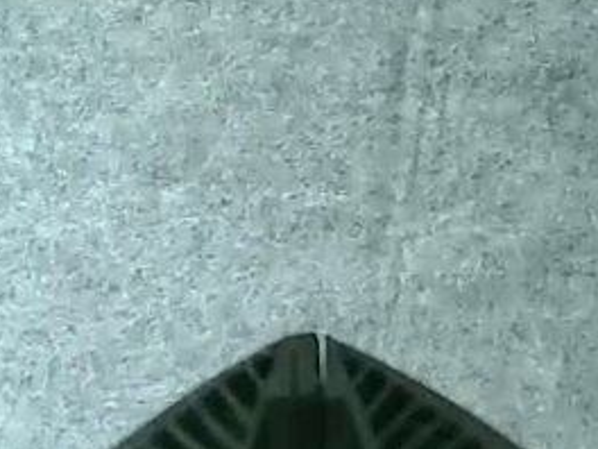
Question: Can you estimate how far the surface at x=32, y=69 is from the surface at x=198, y=427 (cm)? Roughly is fine.
Answer: 21

Question: Checking: how far is the surface at x=440, y=316 from the surface at x=248, y=248 (cm)? Roughly is fine.
Answer: 6

Question: Depth estimate for the surface at x=248, y=248, please. I need it in cm. Roughly is fine.
Answer: 28

Question: Tell me how far into the scene the surface at x=32, y=69 sits, measured from the camera. I need it in cm. Roughly is fine.
Answer: 30

Question: Estimate the real-world distance between the surface at x=225, y=57 and the surface at x=356, y=388. I need it in cm. Roughly is fine.
Answer: 18

Question: Need to know how much deeper the surface at x=440, y=316 is than the surface at x=198, y=427. I need it in cm. Roughly is fine.
Answer: 15

Question: Find the distance between the surface at x=356, y=388 and the camera. I need it in cm. Roughly is fine.
Answer: 12

